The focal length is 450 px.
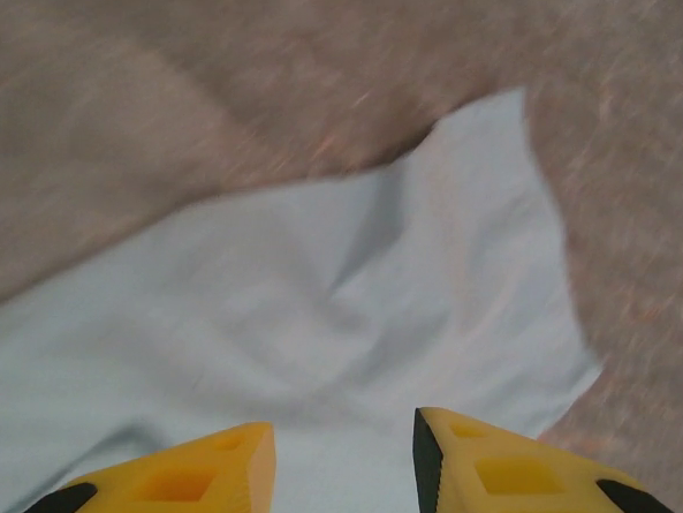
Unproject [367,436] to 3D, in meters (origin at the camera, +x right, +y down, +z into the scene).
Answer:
(0.013, 0.088, 0.220)

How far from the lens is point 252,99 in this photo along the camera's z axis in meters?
0.181

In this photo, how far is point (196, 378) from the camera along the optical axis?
0.189 metres

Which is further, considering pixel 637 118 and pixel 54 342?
pixel 637 118

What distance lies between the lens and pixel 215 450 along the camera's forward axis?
7.5 centimetres

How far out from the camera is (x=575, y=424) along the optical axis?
0.265m

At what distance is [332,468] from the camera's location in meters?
0.216

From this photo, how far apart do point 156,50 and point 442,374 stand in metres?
0.192

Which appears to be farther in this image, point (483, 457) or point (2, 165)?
point (2, 165)

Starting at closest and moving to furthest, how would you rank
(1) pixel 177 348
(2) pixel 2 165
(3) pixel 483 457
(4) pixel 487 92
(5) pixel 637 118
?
(3) pixel 483 457 → (2) pixel 2 165 → (1) pixel 177 348 → (4) pixel 487 92 → (5) pixel 637 118

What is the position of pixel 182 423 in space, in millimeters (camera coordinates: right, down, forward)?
(-68, 71, 190)

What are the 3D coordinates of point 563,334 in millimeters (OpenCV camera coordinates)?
(124, 44, 252)

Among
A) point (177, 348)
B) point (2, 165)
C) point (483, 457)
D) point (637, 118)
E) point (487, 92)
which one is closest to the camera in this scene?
point (483, 457)

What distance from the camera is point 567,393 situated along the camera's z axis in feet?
0.851

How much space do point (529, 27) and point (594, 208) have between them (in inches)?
3.96

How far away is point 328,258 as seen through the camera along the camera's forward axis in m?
0.201

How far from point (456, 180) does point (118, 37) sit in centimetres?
15.2

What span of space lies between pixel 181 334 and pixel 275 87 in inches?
4.25

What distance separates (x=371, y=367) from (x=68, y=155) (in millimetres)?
154

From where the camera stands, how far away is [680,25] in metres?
0.249

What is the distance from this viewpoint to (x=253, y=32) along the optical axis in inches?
7.01

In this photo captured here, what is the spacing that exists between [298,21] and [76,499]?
179 mm
